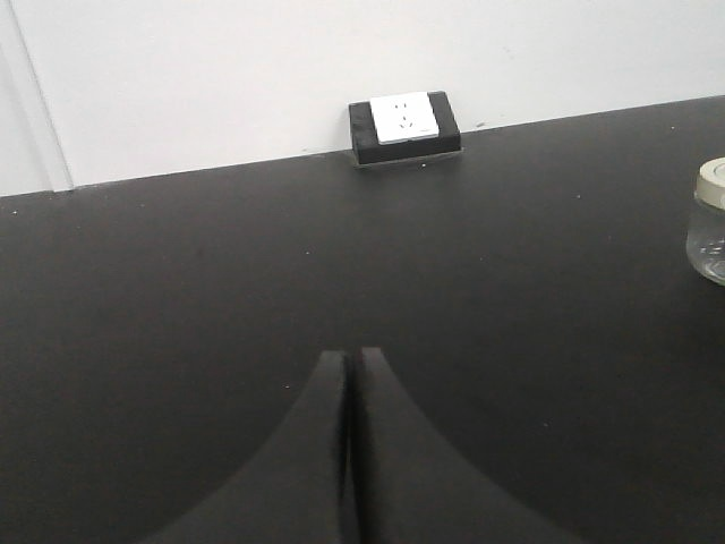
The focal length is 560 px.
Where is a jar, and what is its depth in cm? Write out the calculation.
Position in the image: (708, 221)
Endpoints: (705, 162), (705, 277)
Apparent size = 277 - 162 = 115 px
Actual size ≈ 8.6 cm
Depth = focal length * actual size / apparent size = 560 * 8.6 / 115 = 41.9 cm
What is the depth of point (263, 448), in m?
0.078
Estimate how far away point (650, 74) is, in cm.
87.5
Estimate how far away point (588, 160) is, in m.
0.697
